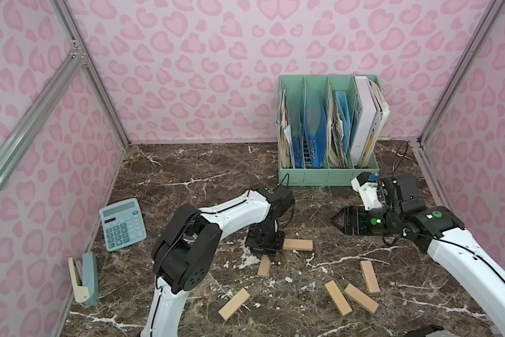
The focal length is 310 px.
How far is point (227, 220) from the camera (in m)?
0.585
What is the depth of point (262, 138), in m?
1.271
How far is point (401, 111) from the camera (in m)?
1.171
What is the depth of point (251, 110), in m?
1.163
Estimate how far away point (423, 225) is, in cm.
54.7
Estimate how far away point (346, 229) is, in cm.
71.3
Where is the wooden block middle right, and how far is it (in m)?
(335, 292), 0.853 m
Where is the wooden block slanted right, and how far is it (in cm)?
(354, 292), 85.2 cm
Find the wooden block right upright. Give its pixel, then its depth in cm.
(370, 277), 88.4 cm
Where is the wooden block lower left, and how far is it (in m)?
(240, 297), 0.851 m
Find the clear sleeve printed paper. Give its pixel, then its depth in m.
(287, 86), 1.066 m
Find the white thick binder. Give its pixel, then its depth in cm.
(363, 148), 106.3 cm
